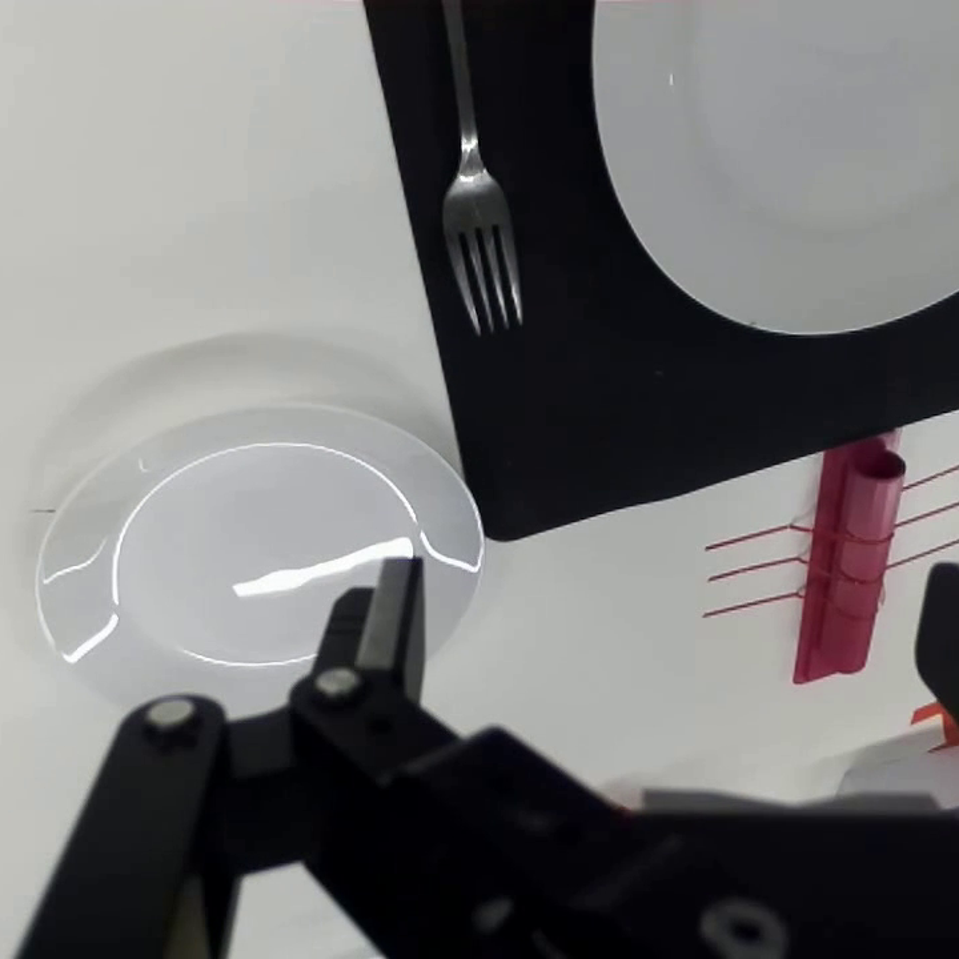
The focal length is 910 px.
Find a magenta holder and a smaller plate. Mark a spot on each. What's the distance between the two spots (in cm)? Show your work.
Magenta holder: pixel (850, 573), depth ~ 49.8 cm
Smaller plate: pixel (251, 500), depth ~ 38.5 cm
Difference in the image plane ~ 30.1 cm
Depth difference = 49.8 - 38.5 = 11.3 cm
Total distance = sqrt(difference in the image plane**2 + depth difference**2) = sqrt(30.1**2 + 11.3**2) = 32.2 cm
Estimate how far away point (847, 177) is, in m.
0.360
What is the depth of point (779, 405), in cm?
43.3
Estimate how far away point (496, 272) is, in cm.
34.7
